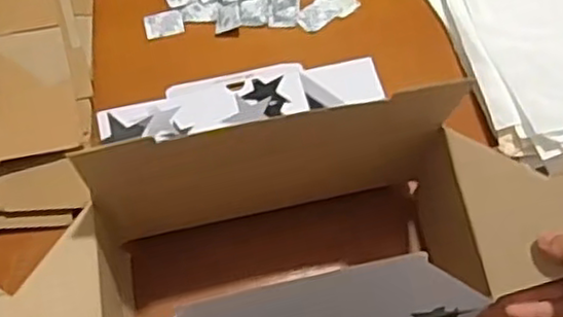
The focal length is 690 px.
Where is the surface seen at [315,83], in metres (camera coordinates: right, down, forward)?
(0.033, -0.072, 0.700)

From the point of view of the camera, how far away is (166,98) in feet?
2.28

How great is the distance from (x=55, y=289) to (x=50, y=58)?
0.954 ft

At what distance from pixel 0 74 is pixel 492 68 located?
474 millimetres

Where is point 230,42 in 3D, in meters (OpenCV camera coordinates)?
(-0.054, -0.118, 0.729)

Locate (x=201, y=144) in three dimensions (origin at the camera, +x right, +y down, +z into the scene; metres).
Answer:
(-0.070, -0.011, 0.599)

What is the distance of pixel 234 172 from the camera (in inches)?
23.82

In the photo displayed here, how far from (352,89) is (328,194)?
13.6cm

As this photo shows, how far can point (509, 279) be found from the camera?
0.49 m

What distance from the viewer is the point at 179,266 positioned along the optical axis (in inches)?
24.47

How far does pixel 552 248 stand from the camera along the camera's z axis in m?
0.46

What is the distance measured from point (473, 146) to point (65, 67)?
0.40m

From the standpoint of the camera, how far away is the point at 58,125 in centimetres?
65.5

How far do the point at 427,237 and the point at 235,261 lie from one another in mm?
178

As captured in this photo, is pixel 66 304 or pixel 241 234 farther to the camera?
pixel 241 234

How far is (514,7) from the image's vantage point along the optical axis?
73.8 cm

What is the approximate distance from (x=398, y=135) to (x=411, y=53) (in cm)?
19.2

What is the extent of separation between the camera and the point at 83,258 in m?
0.49

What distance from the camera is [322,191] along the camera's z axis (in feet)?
2.00
